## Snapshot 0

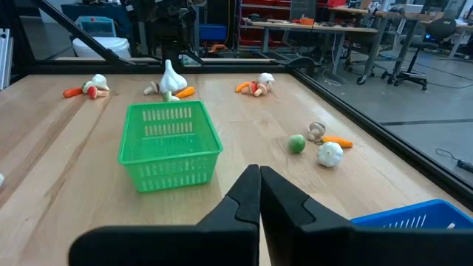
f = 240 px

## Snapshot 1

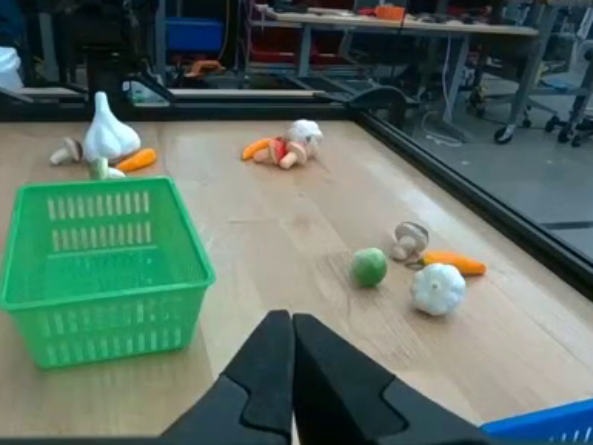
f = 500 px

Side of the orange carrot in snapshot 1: right.
